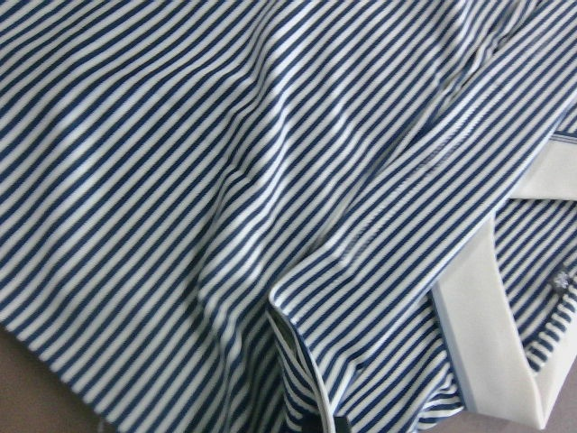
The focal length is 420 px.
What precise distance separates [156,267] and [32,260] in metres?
0.052

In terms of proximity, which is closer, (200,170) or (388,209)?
(200,170)

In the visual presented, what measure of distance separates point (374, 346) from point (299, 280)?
1.92 inches

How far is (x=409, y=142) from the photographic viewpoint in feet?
0.757

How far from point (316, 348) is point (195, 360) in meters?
0.057

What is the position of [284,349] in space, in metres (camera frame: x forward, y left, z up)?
(0.183, 0.002, -0.059)

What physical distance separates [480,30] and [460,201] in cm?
11.1

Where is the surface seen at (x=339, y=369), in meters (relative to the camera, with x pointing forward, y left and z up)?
(0.198, -0.024, -0.073)

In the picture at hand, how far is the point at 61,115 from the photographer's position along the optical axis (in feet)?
0.617

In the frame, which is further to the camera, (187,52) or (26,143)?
(187,52)

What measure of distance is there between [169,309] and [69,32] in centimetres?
13.9

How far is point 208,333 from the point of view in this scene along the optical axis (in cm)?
19.2

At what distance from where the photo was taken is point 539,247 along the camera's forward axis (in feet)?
0.803

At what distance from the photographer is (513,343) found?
0.220 m

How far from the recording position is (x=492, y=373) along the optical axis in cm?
21.7

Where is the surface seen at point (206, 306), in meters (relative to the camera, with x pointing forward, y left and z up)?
(0.191, 0.038, -0.042)

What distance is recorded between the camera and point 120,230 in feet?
0.627

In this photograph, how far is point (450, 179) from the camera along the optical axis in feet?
0.762

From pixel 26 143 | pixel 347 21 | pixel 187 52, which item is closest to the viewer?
pixel 26 143

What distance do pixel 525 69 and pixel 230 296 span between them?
0.223 m

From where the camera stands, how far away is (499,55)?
25.2cm

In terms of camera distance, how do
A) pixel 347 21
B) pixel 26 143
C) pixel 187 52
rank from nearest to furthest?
pixel 26 143 < pixel 187 52 < pixel 347 21
